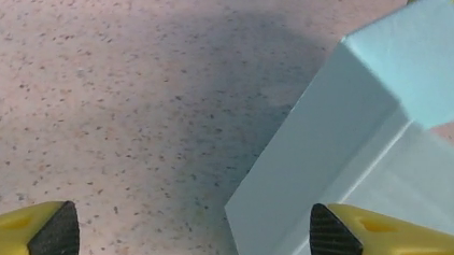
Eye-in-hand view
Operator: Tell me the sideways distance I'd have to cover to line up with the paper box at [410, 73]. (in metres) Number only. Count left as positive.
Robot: -0.08
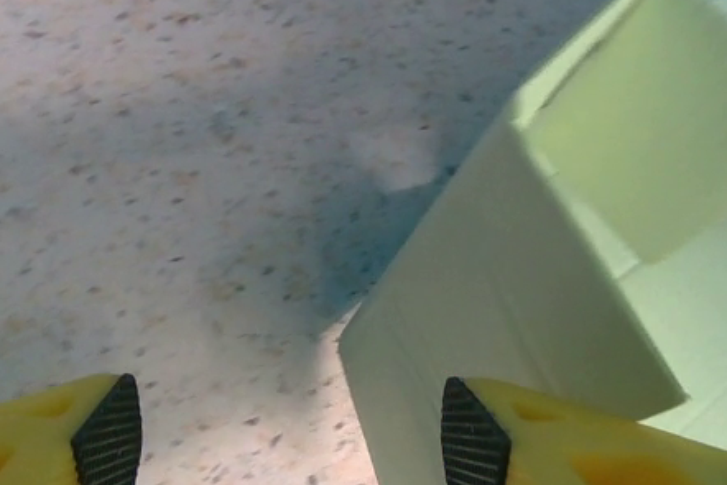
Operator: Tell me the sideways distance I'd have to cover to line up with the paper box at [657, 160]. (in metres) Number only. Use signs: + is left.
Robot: -0.07
